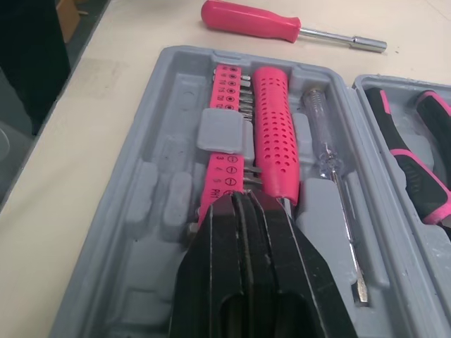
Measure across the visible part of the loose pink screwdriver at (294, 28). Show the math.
Real span ≈ 17.2 cm
Edges: (201, 12), (386, 45)
Apparent span = √((386 − 201)² + (45 − 12)²) = 188 px
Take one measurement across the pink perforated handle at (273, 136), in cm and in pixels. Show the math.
Real span ≈ 2.1 cm
Edges: (255, 139), (295, 134)
Apparent span = √((295 − 255)² + (139 − 134)²) = 40 px
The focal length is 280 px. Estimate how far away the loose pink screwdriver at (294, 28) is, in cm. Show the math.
Distance = focal length × real span / apparent span = 280 × 17.2 / 188 = 25.6 cm
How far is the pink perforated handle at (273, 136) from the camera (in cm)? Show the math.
Distance = focal length × real span / apparent span = 280 × 2.1 / 40 = 14.7 cm
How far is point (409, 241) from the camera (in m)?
0.114
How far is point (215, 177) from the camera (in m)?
0.123
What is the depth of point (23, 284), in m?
0.103
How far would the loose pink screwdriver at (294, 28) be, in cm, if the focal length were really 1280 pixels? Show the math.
Distance = focal length × real span / apparent span = 1280 × 17.2 / 188 = 117.1 cm
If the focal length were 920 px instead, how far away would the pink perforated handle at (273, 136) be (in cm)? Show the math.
Distance = focal length × real span / apparent span = 920 × 2.1 / 40 = 48.3 cm
